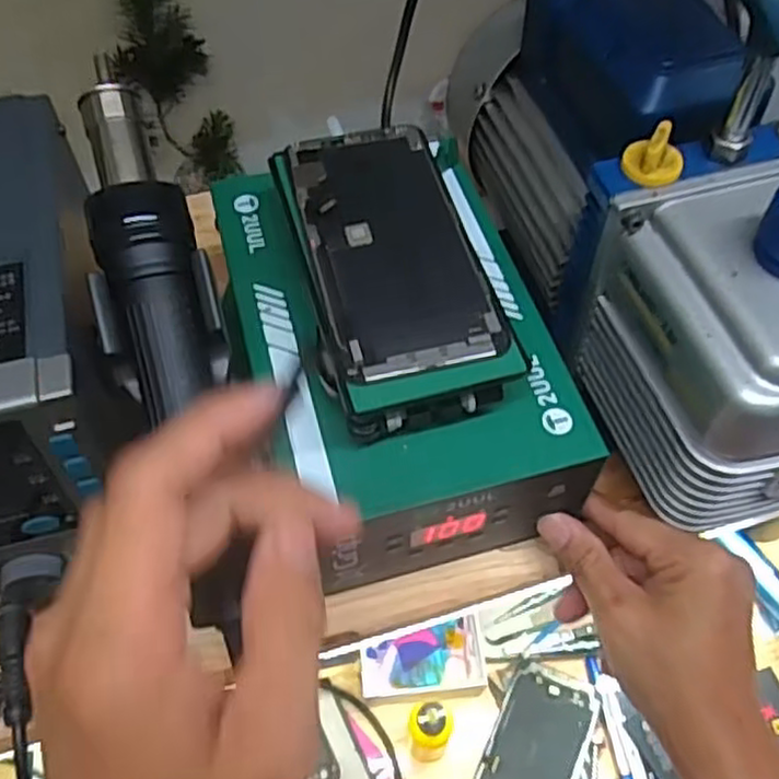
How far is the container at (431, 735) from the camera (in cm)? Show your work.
Edges: (430, 701), (430, 762)
Physical size ≈ 4.8 cm
Size in pixels = 762 − 701 = 61 px
Focal length ≈ 760 px
Depth = focal length × physical size / size in pixels = 760 × 4.8 / 61 = 59.8 cm
